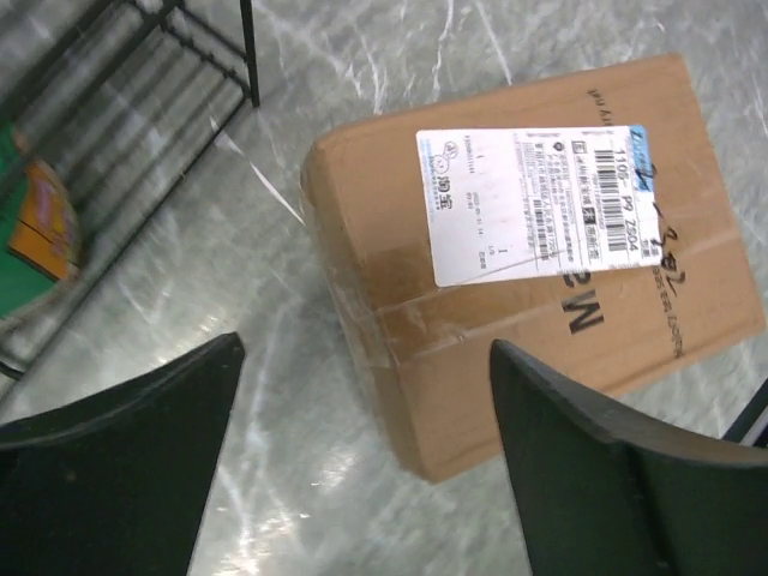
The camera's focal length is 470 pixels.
**Question:** Which direction, left or right, would a camera pan that heads toward the green packet at x=39, y=222?
**Answer:** Left

**Question:** To drag the green packet at x=39, y=222 toward the middle of the image, which side of it do you hold, left or right?
**Answer:** Right

